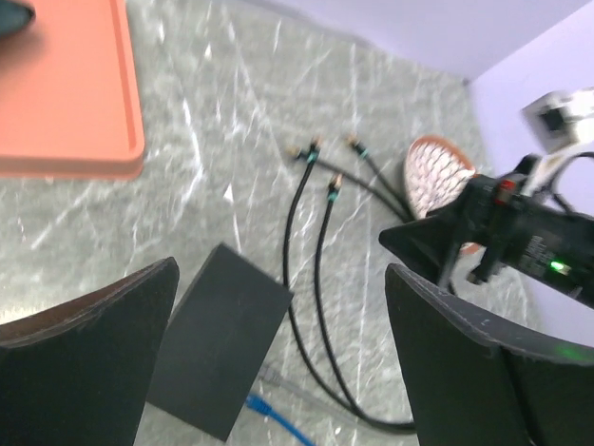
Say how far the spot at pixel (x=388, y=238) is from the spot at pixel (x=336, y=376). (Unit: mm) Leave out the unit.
189
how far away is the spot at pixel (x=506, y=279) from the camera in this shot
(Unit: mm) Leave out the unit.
685
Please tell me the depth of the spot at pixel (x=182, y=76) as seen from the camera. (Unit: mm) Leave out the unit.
448
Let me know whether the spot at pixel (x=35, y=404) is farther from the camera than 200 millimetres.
no
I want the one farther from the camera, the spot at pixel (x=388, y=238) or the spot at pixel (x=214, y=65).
spot at pixel (x=214, y=65)
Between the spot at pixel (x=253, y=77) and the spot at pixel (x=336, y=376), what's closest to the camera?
spot at pixel (x=336, y=376)
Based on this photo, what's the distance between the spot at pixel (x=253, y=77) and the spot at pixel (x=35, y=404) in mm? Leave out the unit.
495
